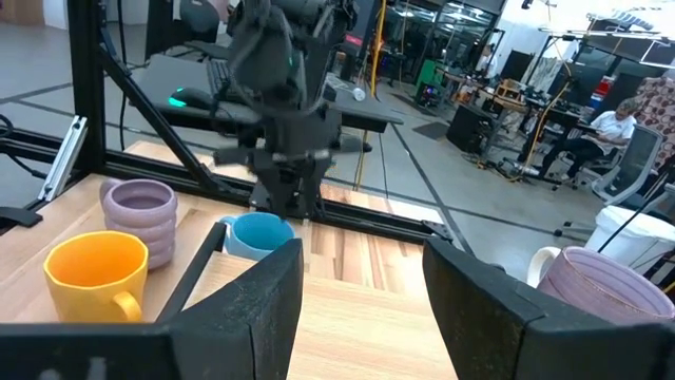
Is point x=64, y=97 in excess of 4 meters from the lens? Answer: no
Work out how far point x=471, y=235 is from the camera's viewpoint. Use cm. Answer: 276.1 centimeters
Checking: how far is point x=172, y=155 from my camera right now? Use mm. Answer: 754 millimeters
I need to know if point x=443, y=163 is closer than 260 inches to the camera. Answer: yes
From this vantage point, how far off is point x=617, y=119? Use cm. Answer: 359.5 centimeters
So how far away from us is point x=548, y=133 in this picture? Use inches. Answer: 171.7 inches
